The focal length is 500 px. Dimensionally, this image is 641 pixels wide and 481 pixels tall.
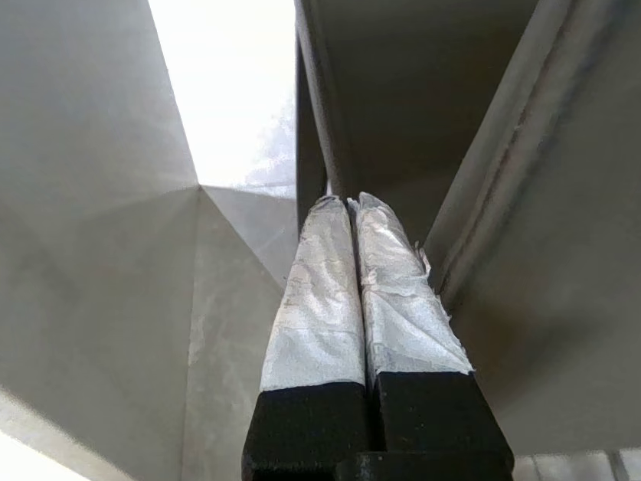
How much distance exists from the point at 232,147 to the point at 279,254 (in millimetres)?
282

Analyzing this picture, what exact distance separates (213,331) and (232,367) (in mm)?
75

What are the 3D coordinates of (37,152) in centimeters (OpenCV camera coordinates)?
(-20.7, -6.5, 35.5)

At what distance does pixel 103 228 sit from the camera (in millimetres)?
485

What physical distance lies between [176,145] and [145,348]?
397mm

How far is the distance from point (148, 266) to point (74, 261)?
0.23 meters

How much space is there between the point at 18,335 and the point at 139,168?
342 millimetres

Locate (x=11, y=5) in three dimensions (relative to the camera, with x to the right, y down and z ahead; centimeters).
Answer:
(-20.8, -15.8, 32.4)

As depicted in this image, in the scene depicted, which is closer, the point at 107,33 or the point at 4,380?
the point at 4,380

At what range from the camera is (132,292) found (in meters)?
0.56

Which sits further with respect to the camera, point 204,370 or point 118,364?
point 204,370

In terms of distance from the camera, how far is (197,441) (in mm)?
747

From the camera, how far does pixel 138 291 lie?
592mm

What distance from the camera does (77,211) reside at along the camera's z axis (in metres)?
0.42

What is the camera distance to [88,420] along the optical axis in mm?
427

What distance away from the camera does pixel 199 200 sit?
1036 mm

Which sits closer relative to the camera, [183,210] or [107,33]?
[107,33]

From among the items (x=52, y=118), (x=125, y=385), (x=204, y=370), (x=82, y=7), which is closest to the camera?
(x=52, y=118)

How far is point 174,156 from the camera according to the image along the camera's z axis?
84.5 centimetres

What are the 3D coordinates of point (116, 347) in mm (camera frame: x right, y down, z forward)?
(-211, 110, 504)

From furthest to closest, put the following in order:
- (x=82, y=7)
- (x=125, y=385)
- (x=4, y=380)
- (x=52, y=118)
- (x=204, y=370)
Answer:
(x=204, y=370) > (x=125, y=385) > (x=82, y=7) > (x=52, y=118) > (x=4, y=380)

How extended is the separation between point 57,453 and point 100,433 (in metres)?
0.04

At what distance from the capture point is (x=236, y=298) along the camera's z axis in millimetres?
899
